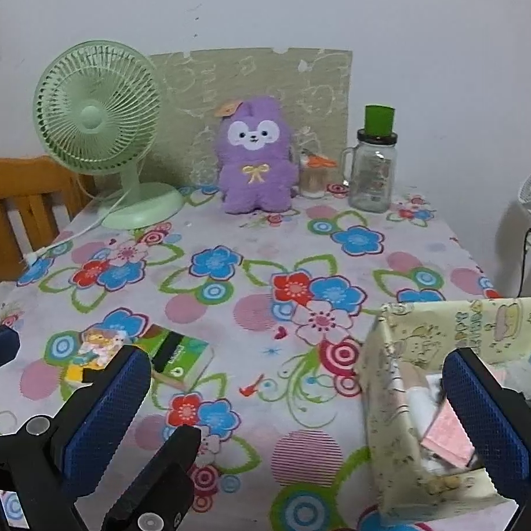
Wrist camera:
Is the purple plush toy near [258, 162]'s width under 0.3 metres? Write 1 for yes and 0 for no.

1

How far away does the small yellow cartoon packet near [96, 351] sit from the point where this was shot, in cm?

~31.9 centimetres

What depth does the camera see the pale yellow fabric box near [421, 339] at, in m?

~0.291 metres

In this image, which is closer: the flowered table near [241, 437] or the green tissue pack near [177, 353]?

the flowered table

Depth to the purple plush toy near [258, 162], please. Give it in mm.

~606 millimetres

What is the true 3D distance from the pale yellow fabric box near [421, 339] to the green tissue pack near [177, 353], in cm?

~22.8 centimetres

